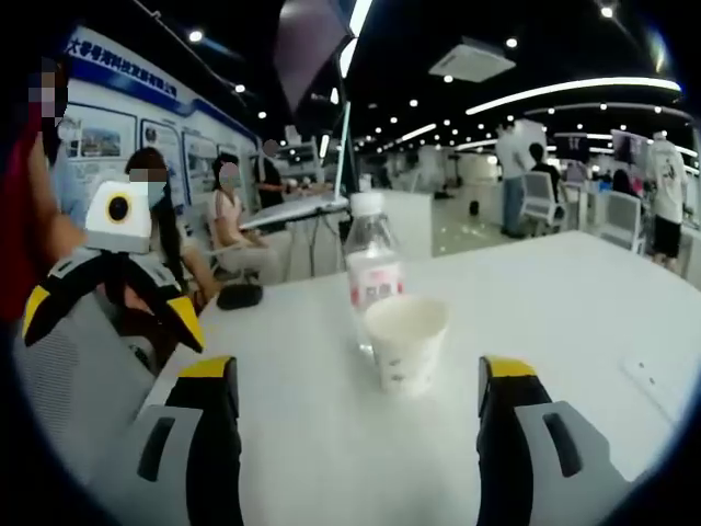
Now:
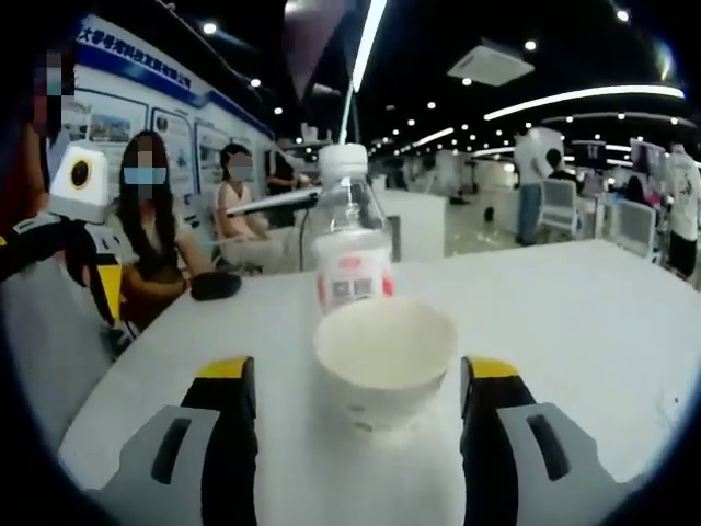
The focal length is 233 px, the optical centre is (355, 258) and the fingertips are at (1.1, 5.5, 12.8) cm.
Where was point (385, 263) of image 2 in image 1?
[398, 272]
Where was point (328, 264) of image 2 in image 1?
[360, 276]
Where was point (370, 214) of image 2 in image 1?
[390, 239]
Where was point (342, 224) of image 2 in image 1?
[370, 247]
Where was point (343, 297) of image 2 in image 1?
[372, 298]
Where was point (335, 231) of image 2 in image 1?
[365, 253]
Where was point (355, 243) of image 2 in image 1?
[380, 260]
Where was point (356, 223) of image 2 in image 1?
[380, 246]
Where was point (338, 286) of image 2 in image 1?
[369, 290]
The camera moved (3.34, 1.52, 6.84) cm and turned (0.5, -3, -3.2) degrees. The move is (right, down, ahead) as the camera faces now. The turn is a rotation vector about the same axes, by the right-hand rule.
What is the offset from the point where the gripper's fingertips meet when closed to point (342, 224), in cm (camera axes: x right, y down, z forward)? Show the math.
Match in image 1: (370, 247)
Lens distortion: small
Corrected for the turn = (370, 247) rotated by (-0.5, 3, 3.2) degrees = (383, 250)
Shift in x = 383 - 342 = 41 px
Pixels from centre = 383 - 355 = 28 px
Depth = (focal length * move right - pixels from centre * move ahead) / shift = (233 * 3.34 - 28 * 6.84) / 41 = (778.22 - 191.52) / 41 = 586.7 / 41 = 14.3 cm
Right of the camera = (x - centre x) * depth / focal length = (342 - 355) * 14.3 / 233 = -0.8 cm
Down from the camera = (y - centre y) * depth / focal length = (224 - 258) * 14.3 / 233 = -2.1 cm
From the fingertips = (right, down, depth) - fingertips = (-0.8, -2.1, 14.3) - (1.1, 5.5, 12.8) = (-1.9, -7.6, 1.5) cm
Would the fingertips close on that exact spot? no
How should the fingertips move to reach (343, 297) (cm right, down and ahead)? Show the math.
Match in image 1: (372, 298)
Lens distortion: small
Corrected for the turn = (372, 298) rotated by (-0.5, 3, 3.2) degrees = (382, 302)
Shift in x = 382 - 343 = 39 px
Pixels from centre = 382 - 355 = 27 px
Depth = (focal length * move right - pixels from centre * move ahead) / shift = (233 * 3.34 - 27 * 6.84) / 39 = (778.22 - 184.68) / 39 = 593.54 / 39 = 15.2 cm
Right of the camera = (x - centre x) * depth / focal length = (343 - 355) * 15.2 / 233 = -0.8 cm
Down from the camera = (y - centre y) * depth / focal length = (297 - 258) * 15.2 / 233 = 2.5 cm
From the fingertips = (right, down, depth) - fingertips = (-0.8, 2.5, 15.2) - (1.1, 5.5, 12.8) = (-1.9, -3.0, 2.4) cm
Would the fingertips close on that exact spot? no
